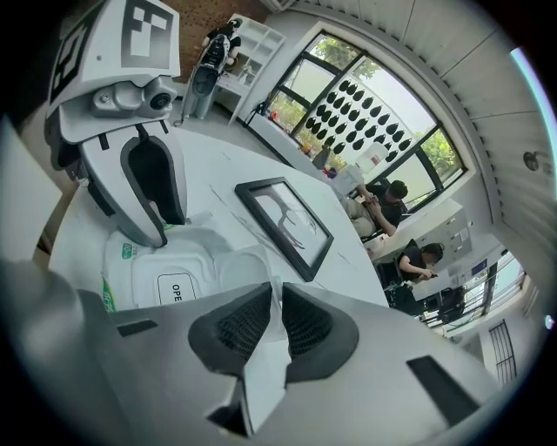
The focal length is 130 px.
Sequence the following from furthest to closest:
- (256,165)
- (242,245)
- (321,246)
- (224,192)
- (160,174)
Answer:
(256,165) → (321,246) → (224,192) → (242,245) → (160,174)

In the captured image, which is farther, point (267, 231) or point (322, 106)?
point (322, 106)

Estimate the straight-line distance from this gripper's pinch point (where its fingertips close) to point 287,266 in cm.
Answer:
10.1

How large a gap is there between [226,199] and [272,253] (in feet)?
0.38

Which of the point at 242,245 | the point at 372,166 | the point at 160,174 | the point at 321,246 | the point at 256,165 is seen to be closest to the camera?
the point at 160,174

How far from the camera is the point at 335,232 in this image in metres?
0.36

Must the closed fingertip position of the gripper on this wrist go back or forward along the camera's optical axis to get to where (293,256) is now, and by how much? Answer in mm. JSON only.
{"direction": "forward", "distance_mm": 97}

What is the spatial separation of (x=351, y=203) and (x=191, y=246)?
1679 mm

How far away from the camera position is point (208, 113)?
74.90 inches

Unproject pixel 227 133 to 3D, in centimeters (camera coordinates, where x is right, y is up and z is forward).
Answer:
(-84.1, 140.0, 186.4)

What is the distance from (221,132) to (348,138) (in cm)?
212.9

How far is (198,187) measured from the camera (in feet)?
0.60

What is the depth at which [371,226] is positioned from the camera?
133.6cm

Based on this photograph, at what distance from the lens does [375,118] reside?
5.074 ft

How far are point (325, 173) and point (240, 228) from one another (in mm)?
2061

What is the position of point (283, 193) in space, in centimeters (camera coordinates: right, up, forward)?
(1.1, 5.6, 29.5)

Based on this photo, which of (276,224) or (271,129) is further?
(271,129)

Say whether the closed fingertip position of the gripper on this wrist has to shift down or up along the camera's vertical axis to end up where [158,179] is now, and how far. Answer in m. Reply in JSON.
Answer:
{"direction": "up", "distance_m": 0.093}

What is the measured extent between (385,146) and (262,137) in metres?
2.24

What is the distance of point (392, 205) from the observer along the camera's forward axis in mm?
1249

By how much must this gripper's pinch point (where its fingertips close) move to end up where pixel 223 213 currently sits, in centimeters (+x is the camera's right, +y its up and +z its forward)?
(-7.5, 6.0, 8.0)

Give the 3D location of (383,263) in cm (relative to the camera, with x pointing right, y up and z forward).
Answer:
(137.2, -58.8, 140.3)

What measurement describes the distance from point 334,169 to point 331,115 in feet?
3.23

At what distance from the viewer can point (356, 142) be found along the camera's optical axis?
188.5 centimetres

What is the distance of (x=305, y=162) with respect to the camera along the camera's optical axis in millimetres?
2174

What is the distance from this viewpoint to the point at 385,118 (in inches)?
57.45
